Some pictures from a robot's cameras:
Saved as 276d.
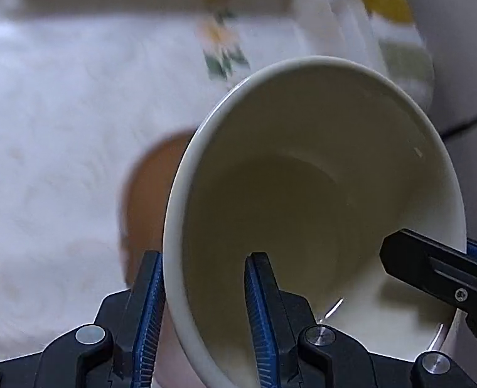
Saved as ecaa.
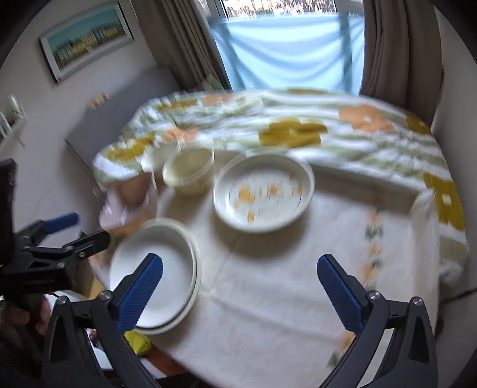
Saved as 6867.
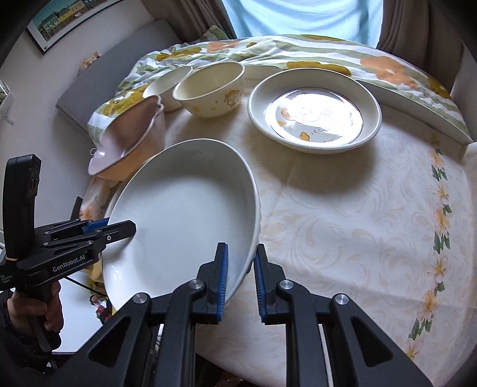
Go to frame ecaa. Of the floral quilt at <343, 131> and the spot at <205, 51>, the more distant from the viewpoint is the spot at <205, 51>.
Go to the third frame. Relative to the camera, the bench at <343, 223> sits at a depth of 153 mm.
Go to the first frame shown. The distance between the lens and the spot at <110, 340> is 77 mm.
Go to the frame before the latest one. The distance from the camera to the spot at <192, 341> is 199 mm.
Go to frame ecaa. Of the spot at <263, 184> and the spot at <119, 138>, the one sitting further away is the spot at <119, 138>.
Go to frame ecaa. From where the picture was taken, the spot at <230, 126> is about 860 mm away.
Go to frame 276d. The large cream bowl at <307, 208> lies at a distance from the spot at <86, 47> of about 219 mm.
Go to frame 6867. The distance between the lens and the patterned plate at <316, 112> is 210 mm.
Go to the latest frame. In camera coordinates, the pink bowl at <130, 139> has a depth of 295 mm.
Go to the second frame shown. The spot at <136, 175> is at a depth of 382 mm.
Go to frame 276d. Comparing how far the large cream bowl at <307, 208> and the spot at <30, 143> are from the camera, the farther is the spot at <30, 143>.
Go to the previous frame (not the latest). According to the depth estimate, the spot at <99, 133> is 874 mm from the camera.
